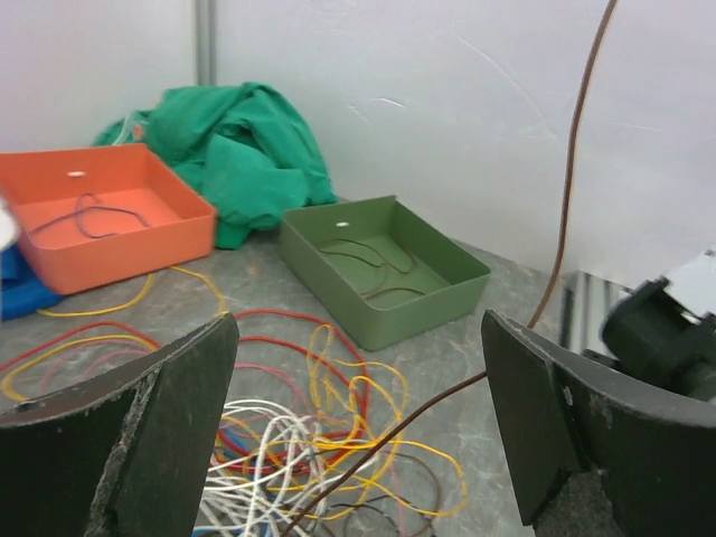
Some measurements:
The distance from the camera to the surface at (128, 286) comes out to 0.47m.
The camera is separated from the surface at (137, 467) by 0.08m.
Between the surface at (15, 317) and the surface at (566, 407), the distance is 0.49m.
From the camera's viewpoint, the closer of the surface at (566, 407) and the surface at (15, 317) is the surface at (566, 407).
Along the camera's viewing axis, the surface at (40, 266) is 0.42m out.
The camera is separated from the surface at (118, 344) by 0.40m.
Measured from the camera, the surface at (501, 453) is 0.38m away.
